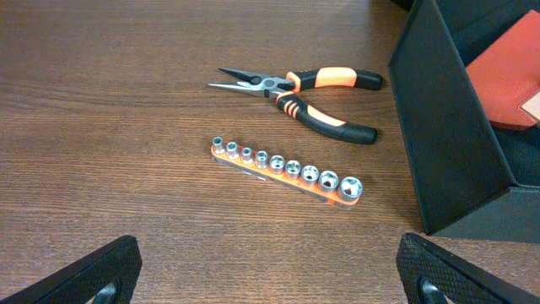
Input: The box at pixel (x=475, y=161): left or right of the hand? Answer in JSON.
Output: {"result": "right"}
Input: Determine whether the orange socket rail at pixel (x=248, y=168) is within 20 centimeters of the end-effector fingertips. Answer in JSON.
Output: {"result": true}
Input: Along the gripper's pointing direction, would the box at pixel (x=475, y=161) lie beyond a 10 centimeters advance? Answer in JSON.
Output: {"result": false}
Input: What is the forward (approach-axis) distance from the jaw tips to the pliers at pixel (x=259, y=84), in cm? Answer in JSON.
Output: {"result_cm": 19.4}
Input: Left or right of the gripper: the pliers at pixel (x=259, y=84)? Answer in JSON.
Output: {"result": "left"}
